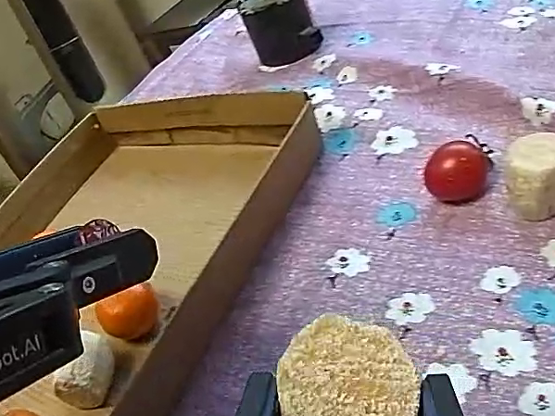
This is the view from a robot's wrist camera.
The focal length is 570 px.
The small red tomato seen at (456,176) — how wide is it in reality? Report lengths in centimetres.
Looks like 3 cm.
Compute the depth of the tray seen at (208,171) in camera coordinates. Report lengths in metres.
Depth: 0.37 m.
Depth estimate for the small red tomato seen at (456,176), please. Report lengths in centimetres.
About 27 cm from the camera.
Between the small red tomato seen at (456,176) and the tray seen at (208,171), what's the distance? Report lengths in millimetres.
Estimated: 174 mm.
